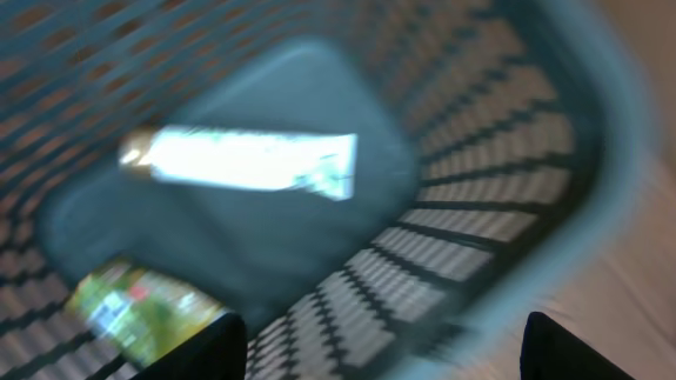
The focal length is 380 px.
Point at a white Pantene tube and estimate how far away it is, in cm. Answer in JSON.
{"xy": [249, 160], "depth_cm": 36.6}
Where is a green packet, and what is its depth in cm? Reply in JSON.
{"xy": [142, 308], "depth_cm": 33.2}
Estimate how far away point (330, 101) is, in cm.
41.8
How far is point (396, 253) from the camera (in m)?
0.325
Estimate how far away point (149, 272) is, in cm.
36.0
